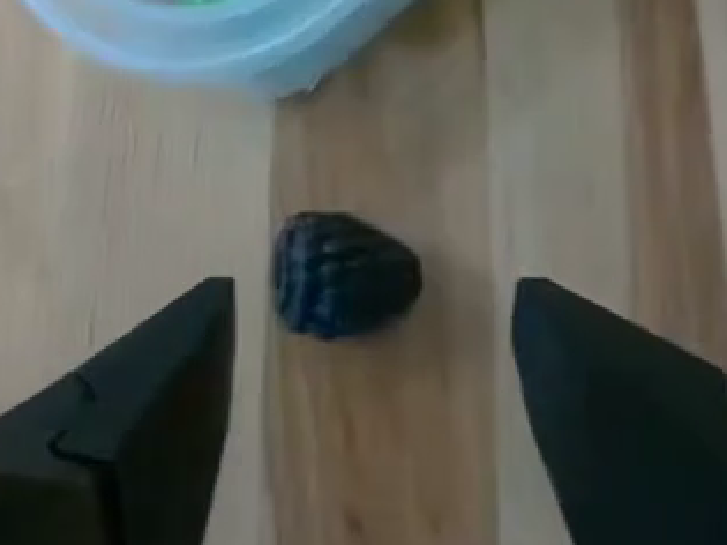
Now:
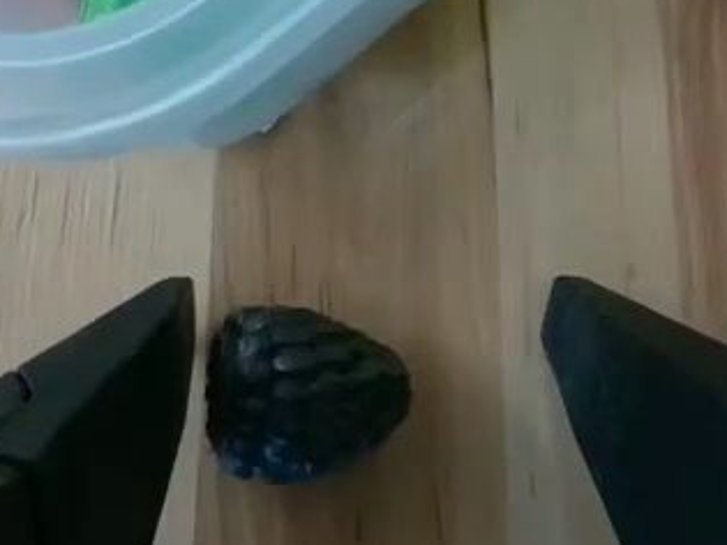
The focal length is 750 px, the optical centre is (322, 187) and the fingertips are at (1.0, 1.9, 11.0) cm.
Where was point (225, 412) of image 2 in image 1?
[285, 289]
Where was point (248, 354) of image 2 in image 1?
[301, 243]
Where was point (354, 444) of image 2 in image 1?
[379, 312]
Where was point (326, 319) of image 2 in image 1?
[359, 221]
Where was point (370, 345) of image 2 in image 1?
[391, 239]
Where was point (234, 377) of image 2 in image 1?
[291, 262]
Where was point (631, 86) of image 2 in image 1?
[593, 53]
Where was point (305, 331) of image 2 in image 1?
[344, 227]
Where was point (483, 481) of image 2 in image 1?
[475, 343]
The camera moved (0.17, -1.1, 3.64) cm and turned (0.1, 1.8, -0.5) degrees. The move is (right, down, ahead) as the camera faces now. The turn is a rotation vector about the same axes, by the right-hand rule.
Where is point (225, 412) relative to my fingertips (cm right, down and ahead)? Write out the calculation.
Same point in image 1: (285, 289)
Lens distortion: small
Without the rotation = (285, 289) rotated by (-0.1, -1.8, 0.5) degrees = (260, 290)
Parallax in y = 290 - 412 = -122 px
Pixels from centre = 290 - 187 = 103 px
Depth = (focal length * move down - pixels from centre * move ahead) / parallax = (750 * (-1.1) - 103 * 3.64) / (-122) = (-825 - 374.92) / (-122) = -1199.92 / (-122) = 9.8 cm
Right of the camera = (x - centre x) * depth / focal length = (225 - 322) * 9.8 / 750 = -1.3 cm
Down from the camera = (y - centre y) * depth / focal length = (412 - 187) * 9.8 / 750 = 2.9 cm
From the fingertips = (right, down, depth) - fingertips = (-1.3, 2.9, 9.8) - (1.0, 1.9, 11.0) = (-2.3, 1.0, -1.2) cm
If I closed now, would that point be between the fingertips? maybe
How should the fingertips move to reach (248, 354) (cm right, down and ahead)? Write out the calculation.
Same point in image 1: (301, 243)
Lens distortion: small
Without the rotation = (301, 243) rotated by (-0.1, -1.8, 0.5) degrees = (277, 244)
Parallax in y = 244 - 354 = -110 px
Pixels from centre = 244 - 187 = 57 px
Depth = (focal length * move down - pixels from centre * move ahead) / parallax = (750 * (-1.1) - 57 * 3.64) / (-110) = (-825 - 207.48) / (-110) = -1032.48 / (-110) = 9.4 cm
Right of the camera = (x - centre x) * depth / focal length = (248 - 322) * 9.4 / 750 = -0.9 cm
Down from the camera = (y - centre y) * depth / focal length = (354 - 187) * 9.4 / 750 = 2.1 cm
From the fingertips = (right, down, depth) - fingertips = (-0.9, 2.1, 9.4) - (1.0, 1.9, 11.0) = (-1.9, 0.2, -1.6) cm
If I closed now, would that point be between the fingertips? yes
